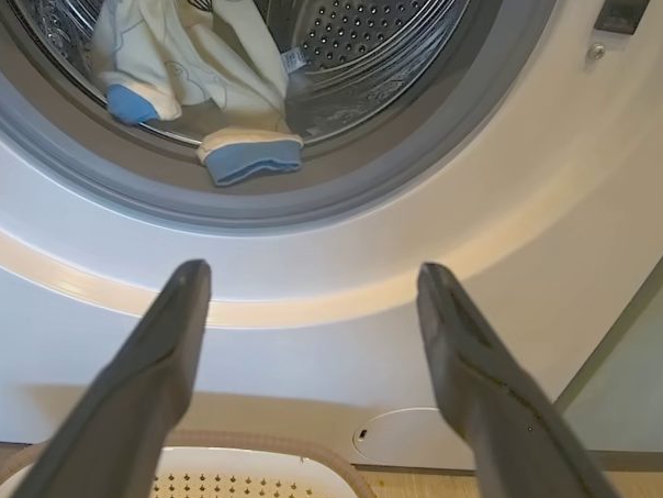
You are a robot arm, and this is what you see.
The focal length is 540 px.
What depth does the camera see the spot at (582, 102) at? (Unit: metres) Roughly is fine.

0.30

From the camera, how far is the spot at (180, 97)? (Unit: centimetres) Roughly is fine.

39

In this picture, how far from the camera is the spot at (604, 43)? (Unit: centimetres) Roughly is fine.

28

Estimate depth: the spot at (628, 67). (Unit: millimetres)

291

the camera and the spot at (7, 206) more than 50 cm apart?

No

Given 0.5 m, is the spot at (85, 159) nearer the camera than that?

Yes

